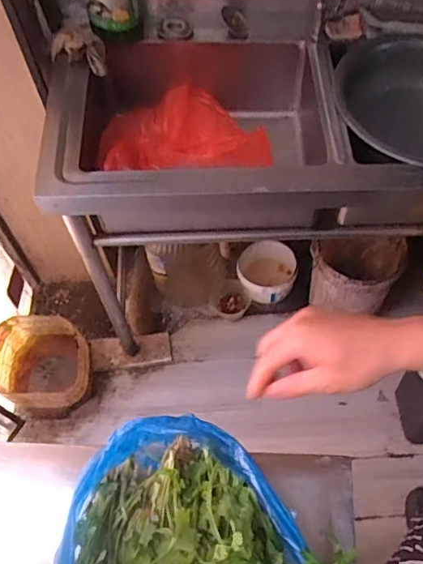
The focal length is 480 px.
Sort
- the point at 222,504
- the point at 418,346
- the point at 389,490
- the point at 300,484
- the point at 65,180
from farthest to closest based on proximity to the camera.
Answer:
1. the point at 389,490
2. the point at 65,180
3. the point at 300,484
4. the point at 222,504
5. the point at 418,346

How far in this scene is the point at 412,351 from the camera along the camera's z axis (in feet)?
1.29

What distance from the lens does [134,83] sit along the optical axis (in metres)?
1.39

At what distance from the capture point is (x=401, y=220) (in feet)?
3.69

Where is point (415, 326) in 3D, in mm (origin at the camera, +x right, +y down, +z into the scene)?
(176, 39, 398)

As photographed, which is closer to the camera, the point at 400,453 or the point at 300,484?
the point at 300,484

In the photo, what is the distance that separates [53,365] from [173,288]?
0.46 meters

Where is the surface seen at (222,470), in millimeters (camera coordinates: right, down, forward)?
(11, 211, 514)

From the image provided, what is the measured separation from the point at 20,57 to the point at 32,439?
1.00 m

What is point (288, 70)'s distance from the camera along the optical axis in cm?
132.6

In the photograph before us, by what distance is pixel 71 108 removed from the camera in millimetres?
1189

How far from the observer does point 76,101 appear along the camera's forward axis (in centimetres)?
119.3

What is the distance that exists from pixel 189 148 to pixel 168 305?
0.66m

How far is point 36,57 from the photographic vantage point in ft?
3.91

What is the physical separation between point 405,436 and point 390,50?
107.6 cm

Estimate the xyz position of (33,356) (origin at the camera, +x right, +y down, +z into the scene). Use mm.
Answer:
(-558, 249, 1583)

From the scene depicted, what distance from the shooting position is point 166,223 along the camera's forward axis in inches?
43.74

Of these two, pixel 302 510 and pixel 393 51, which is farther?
pixel 393 51

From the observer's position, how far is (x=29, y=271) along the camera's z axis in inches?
67.03

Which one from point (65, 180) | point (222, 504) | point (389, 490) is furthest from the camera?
point (389, 490)

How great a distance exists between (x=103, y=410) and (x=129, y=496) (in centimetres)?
105.9

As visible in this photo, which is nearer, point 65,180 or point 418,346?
point 418,346

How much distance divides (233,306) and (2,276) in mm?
722
